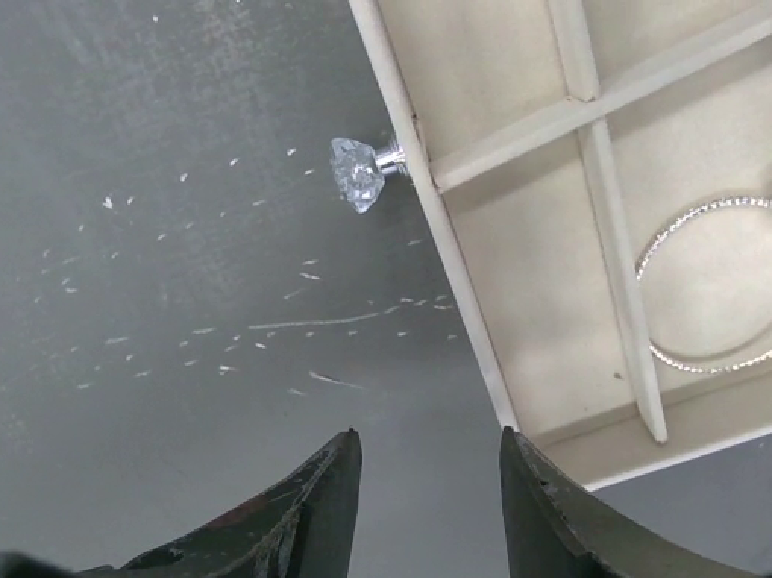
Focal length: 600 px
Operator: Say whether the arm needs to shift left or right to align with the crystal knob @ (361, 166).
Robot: That's left.
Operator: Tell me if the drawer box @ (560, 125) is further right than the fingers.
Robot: Yes.
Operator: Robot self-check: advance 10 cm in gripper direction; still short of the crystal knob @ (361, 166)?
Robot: No.
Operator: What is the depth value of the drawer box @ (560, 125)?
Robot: It's about 14.5 cm away.
